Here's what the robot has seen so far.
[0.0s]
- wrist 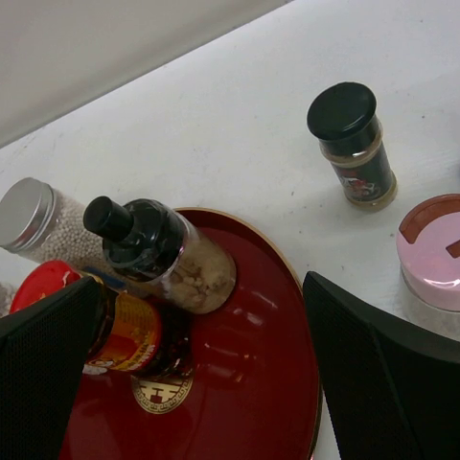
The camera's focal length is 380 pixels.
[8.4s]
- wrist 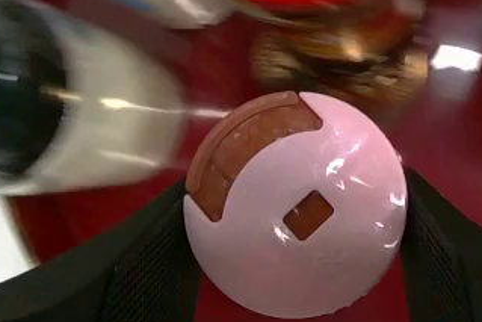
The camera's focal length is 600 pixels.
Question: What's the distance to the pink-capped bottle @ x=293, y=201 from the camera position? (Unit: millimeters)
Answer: The depth is 117mm.

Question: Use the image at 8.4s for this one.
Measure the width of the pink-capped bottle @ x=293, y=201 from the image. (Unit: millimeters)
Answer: Best guess: 46mm.

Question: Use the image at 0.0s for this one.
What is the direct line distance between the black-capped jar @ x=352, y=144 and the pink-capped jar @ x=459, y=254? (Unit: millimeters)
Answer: 96mm or so.

